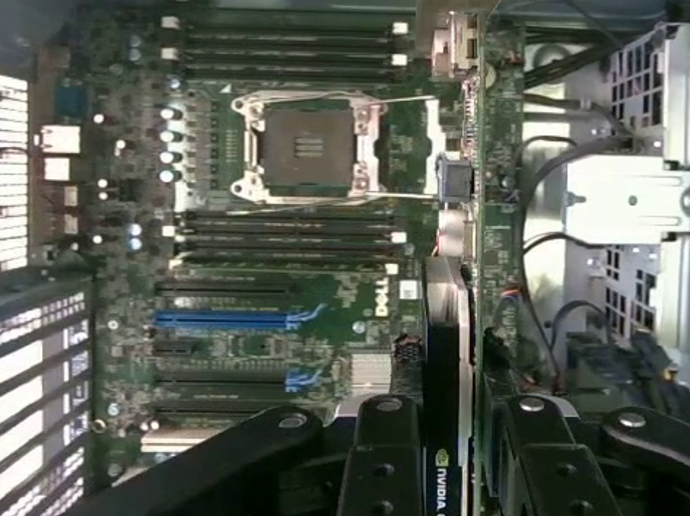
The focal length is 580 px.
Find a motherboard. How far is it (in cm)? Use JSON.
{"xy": [263, 182], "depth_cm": 38.2}
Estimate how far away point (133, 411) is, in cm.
38.5
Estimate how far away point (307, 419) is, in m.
0.099
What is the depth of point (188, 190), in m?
0.382
